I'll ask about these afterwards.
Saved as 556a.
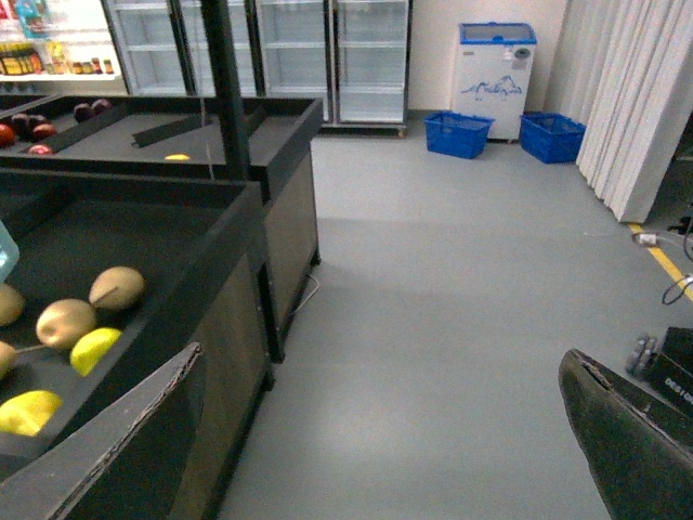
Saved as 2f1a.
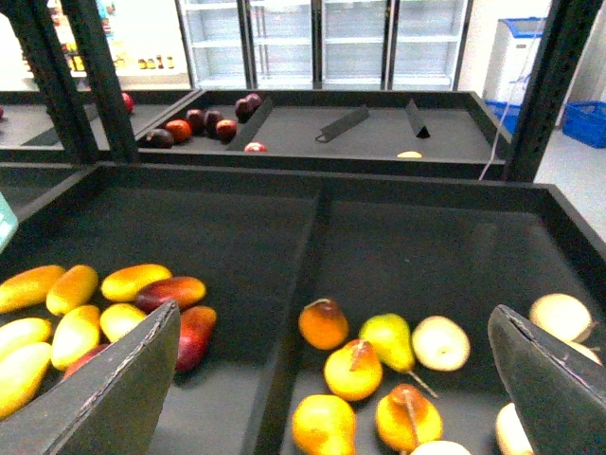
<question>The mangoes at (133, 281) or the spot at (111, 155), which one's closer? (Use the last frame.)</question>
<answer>the mangoes at (133, 281)</answer>
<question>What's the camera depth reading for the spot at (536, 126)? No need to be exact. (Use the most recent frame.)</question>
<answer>about 82 centimeters</answer>
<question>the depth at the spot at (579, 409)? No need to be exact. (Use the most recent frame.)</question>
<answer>about 7 centimeters</answer>
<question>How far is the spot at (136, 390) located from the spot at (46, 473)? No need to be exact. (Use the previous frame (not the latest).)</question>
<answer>about 2 centimeters</answer>
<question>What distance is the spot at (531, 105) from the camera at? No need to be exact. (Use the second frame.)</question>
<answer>about 81 centimeters</answer>
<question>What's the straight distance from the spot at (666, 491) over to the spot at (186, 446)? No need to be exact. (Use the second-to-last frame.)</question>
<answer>about 9 centimeters</answer>
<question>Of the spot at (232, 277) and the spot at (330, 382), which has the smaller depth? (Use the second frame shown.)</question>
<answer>the spot at (330, 382)</answer>
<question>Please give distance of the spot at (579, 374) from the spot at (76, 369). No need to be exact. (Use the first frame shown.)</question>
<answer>about 78 centimeters</answer>
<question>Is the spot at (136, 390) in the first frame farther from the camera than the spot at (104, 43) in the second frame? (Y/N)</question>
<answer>N</answer>
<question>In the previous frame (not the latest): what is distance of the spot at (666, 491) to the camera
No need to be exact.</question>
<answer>about 7 centimeters</answer>
